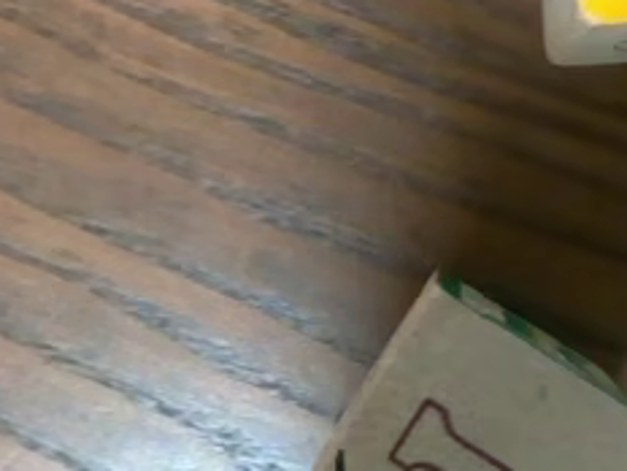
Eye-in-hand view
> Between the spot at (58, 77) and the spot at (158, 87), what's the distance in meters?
0.016m
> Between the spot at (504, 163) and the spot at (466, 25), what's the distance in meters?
0.020m
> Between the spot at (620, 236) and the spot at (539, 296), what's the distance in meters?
0.014m
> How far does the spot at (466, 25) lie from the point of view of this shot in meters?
0.124m
